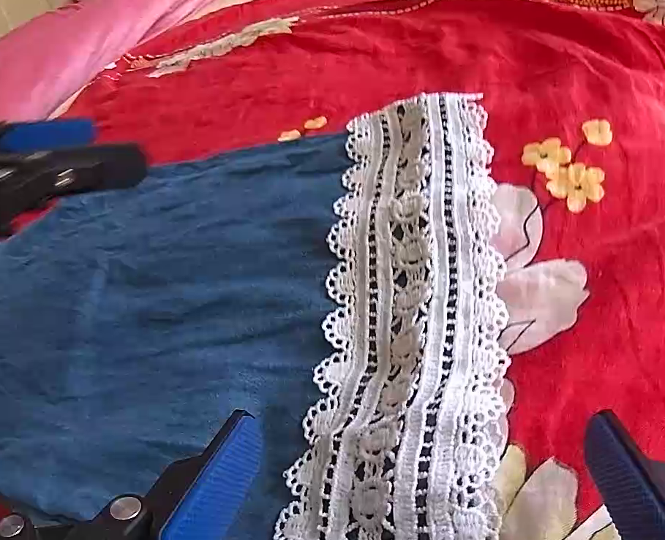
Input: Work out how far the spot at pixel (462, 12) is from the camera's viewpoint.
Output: 360 millimeters
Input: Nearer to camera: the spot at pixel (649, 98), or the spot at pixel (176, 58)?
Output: the spot at pixel (649, 98)
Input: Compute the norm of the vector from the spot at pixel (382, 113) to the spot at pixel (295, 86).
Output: 149 millimeters
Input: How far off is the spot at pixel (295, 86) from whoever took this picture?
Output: 340 millimeters
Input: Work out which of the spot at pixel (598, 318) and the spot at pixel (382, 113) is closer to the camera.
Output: the spot at pixel (598, 318)
